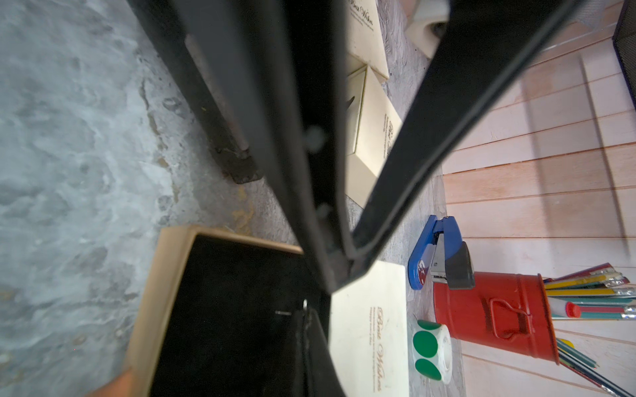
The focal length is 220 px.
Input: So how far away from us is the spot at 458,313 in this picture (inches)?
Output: roughly 11.9 inches
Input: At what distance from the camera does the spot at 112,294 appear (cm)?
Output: roughly 7.5 centimeters
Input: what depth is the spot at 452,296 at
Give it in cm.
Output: roughly 31.2 centimeters
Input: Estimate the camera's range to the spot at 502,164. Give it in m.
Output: roughly 0.460 meters
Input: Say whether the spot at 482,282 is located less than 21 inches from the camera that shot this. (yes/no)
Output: yes
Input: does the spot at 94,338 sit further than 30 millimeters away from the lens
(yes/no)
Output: yes
